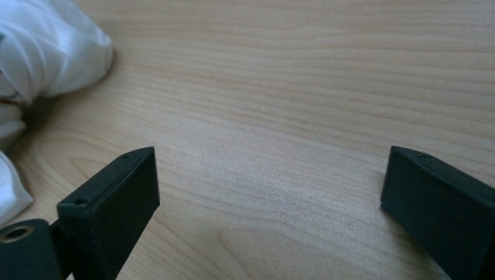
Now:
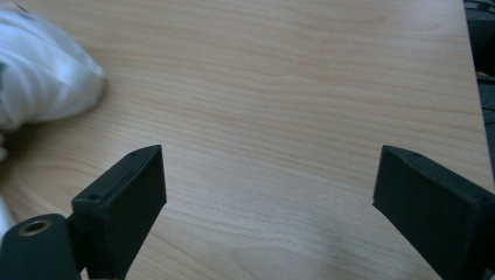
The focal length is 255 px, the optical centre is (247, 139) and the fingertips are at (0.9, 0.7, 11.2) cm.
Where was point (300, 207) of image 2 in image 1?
[304, 183]
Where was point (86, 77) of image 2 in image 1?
[86, 46]
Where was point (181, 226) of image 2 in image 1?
[168, 201]
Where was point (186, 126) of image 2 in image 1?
[186, 93]
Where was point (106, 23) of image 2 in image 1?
out of view
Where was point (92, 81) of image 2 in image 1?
[94, 50]
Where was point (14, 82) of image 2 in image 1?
[11, 52]
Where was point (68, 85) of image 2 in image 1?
[69, 55]
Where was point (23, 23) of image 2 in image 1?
out of view
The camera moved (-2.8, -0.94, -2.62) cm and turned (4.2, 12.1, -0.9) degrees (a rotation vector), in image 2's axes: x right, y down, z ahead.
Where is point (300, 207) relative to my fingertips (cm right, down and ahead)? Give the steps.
In image 1: (304, 183)
Lens distortion: small
Corrected for the turn = (304, 183) rotated by (-4.2, -12.1, 0.9) degrees = (249, 202)
Disparity in x = 249 - 300 = -51 px
Pixels from centre = 249 - 247 = 2 px
Depth = (focal length × move right - pixels from centre × move ahead) / disparity = (255 × (-2.8) - 2 × (-2.62)) / (-51) = (-714 - (-5.24)) / (-51) = -708.76 / (-51) = 13.9 cm
Right of the camera = (x - centre x) × depth / focal length = (300 - 247) × 13.9 / 255 = 2.9 cm
Down from the camera = (y - centre y) × depth / focal length = (207 - 139) × 13.9 / 255 = 3.7 cm
From the fingertips = (right, down, depth) - fingertips = (2.9, 3.7, 13.9) - (0.9, 0.7, 11.2) = (2.0, 3.0, 2.7) cm
Between the fingers? no
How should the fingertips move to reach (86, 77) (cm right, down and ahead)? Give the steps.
In image 1: (86, 46)
Lens distortion: small
Corrected for the turn = (86, 46) rotated by (-4.2, -12.1, 0.9) degrees = (5, 49)
Disparity in x = 5 - 86 = -81 px
Pixels from centre = 5 - 247 = -242 px
Depth = (focal length × move right - pixels from centre × move ahead) / disparity = (255 × (-2.8) - (-242) × (-2.62)) / (-81) = (-714 - 634.04) / (-81) = -1348.04 / (-81) = 16.6 cm
Right of the camera = (x - centre x) × depth / focal length = (86 - 247) × 16.6 / 255 = -10.5 cm
Down from the camera = (y - centre y) × depth / focal length = (77 - 139) × 16.6 / 255 = -4.0 cm
From the fingertips = (right, down, depth) - fingertips = (-10.5, -4.0, 16.6) - (0.9, 0.7, 11.2) = (-11.4, -4.7, 5.4) cm
Between the fingers? no
